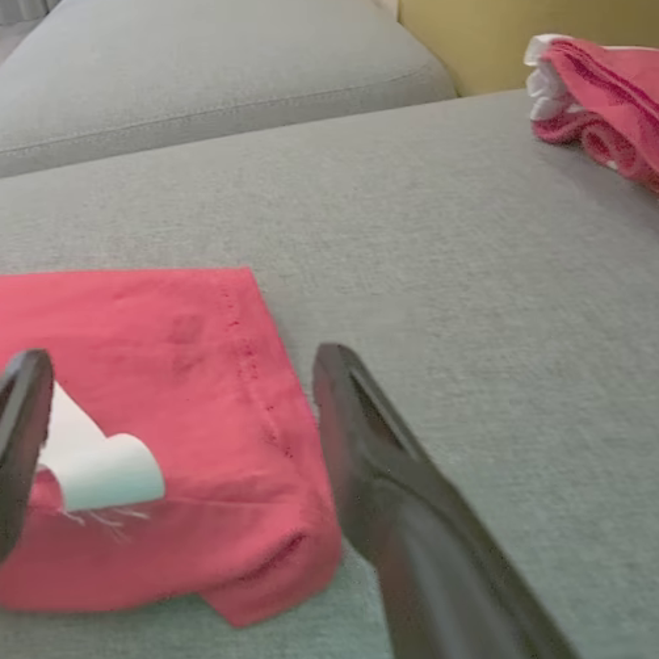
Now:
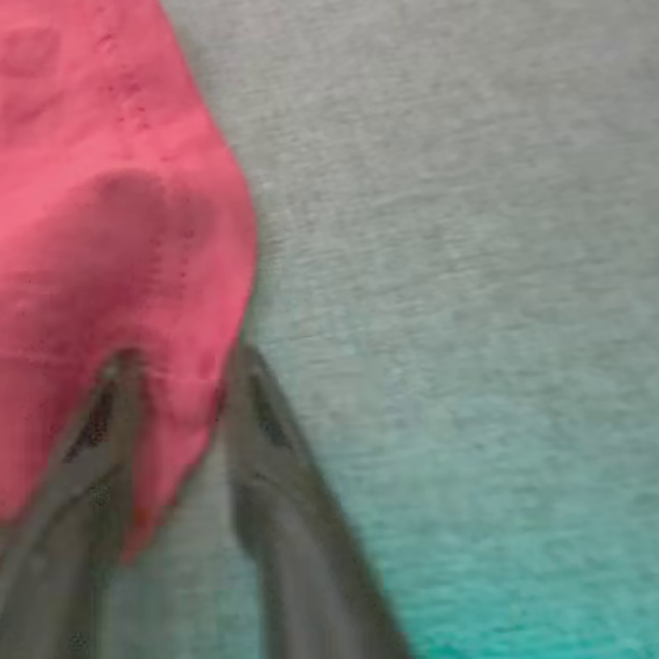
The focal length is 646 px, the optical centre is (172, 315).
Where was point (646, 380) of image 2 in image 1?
[540, 554]
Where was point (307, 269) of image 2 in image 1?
hidden
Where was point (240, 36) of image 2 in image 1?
[312, 323]
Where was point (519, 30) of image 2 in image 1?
[483, 337]
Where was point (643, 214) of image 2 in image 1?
[547, 459]
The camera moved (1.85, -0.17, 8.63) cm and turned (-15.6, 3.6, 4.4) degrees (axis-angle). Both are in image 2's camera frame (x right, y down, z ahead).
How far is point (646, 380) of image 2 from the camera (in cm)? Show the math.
Same point in image 1: (540, 554)
Lens distortion: too large to triangulate
Depth ≈ 8.8 cm
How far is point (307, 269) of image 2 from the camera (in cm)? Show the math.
Same point in image 1: hidden, so can't triangulate
Depth ≈ 10.6 cm
